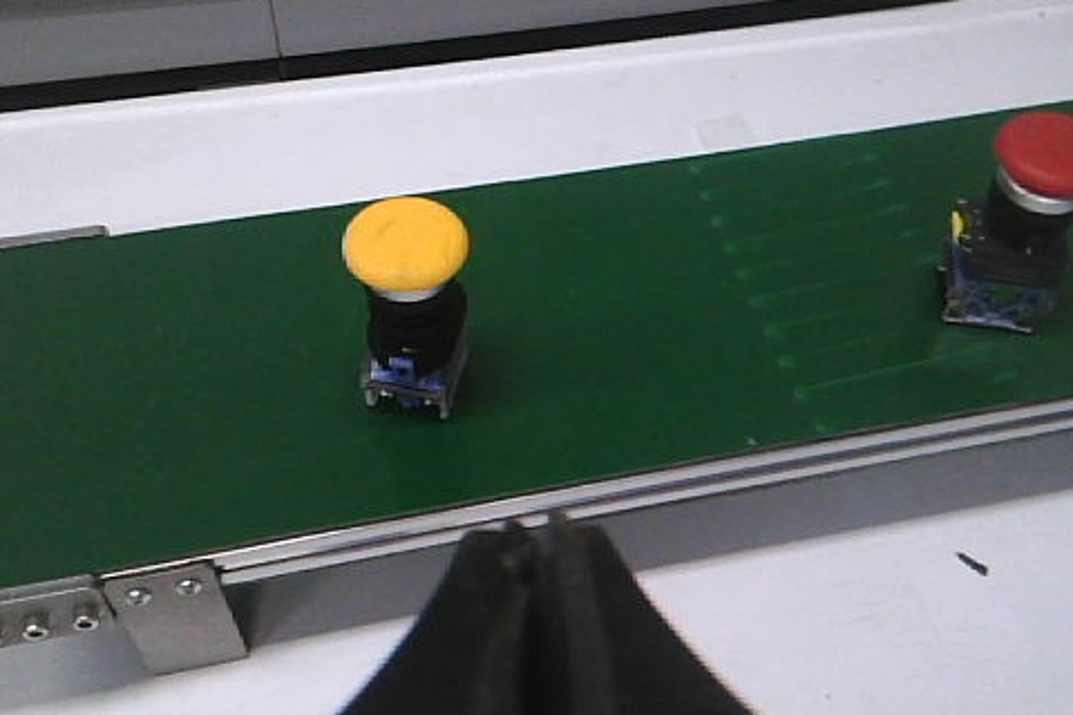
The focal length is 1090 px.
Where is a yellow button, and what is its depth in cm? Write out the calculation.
Position in the image: (407, 242)
Edge pixels: (343, 244), (468, 244)
Size in pixels = 468 - 343 = 125 px
Real size ~ 3.7 cm
Depth = focal length * real size / size in pixels = 1090 * 3.7 / 125 = 32.3 cm
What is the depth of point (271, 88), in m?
0.594
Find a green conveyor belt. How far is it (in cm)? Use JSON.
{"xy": [106, 403], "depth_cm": 37.7}
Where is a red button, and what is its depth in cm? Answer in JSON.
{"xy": [1053, 153], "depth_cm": 35.4}
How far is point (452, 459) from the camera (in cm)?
36.5
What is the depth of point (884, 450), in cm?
38.2
